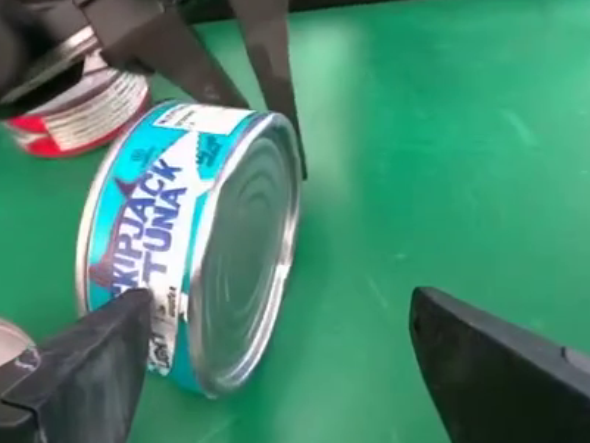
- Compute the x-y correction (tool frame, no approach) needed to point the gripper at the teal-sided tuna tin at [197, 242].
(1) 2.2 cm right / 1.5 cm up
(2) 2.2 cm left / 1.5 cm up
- (2)
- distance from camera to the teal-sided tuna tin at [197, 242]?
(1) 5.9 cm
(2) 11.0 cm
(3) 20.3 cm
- (2)
